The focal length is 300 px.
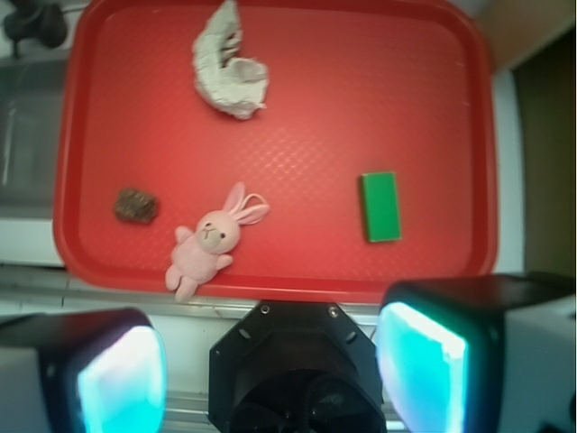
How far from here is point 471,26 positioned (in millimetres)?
278

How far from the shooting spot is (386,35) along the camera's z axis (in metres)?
0.28

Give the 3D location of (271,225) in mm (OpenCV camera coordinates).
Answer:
(-2, 4, 274)

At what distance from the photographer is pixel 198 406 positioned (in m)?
0.27

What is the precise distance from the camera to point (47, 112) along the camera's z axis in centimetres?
28.0

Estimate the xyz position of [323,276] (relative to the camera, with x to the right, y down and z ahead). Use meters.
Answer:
(0.045, 0.051, 0.272)

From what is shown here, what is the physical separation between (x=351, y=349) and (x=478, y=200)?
184 millimetres

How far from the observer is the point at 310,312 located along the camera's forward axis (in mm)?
256

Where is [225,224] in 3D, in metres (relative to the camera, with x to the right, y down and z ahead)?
(-0.040, 0.003, 0.248)

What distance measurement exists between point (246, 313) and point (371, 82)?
0.814 feet

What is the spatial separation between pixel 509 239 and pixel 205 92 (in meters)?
0.32

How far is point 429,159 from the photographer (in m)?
0.28

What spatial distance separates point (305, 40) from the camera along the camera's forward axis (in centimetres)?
28.3

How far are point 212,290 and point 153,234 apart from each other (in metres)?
0.08

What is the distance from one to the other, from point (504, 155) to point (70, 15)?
18.55 inches

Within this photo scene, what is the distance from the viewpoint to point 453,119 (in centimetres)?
28.1

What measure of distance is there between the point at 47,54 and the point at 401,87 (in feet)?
1.19

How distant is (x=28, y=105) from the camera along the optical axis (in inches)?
11.02
